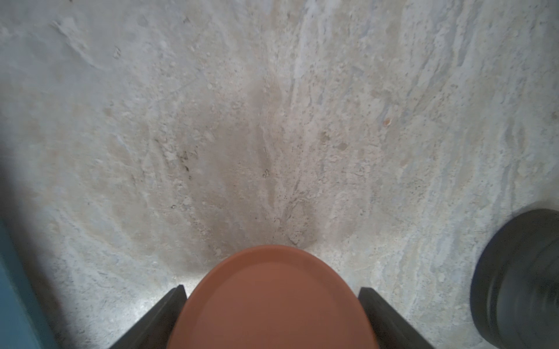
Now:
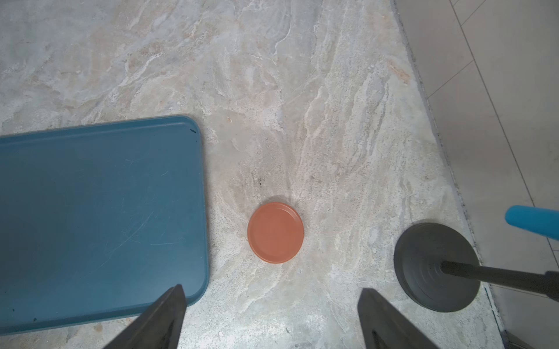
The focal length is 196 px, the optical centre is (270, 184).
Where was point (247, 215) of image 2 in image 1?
[163, 260]
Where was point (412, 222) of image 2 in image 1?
[513, 212]
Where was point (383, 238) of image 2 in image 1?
[460, 252]
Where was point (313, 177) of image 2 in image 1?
[326, 137]
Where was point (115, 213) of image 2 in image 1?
out of view
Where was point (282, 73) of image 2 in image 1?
out of view
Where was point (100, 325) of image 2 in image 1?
out of view
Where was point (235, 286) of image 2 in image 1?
out of view
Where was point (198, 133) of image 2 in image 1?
out of view
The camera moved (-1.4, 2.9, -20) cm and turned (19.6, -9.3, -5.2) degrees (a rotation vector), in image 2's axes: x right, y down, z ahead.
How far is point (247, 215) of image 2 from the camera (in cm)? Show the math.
Match in image 1: (163, 260)
Lens distortion: small, but non-square pixels can throw off triangulation
Depth: about 30.3 cm
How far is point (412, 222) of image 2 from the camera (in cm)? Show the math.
Match in image 1: (513, 212)
Lens distortion: small
Without the rotation = (513, 212) rotated by (-19.6, 9.3, 5.2) degrees = (665, 346)
Parallax in x = 665 - 412 = 253 px
Pixels from centre = 665 - 270 = 395 px
Depth = (focal length * move right - pixels from centre * move ahead) / parallax = (196 * (-1.4) - 395 * (-20)) / 253 = (-274.4 - (-7900)) / 253 = 7625.6 / 253 = 30.1 cm
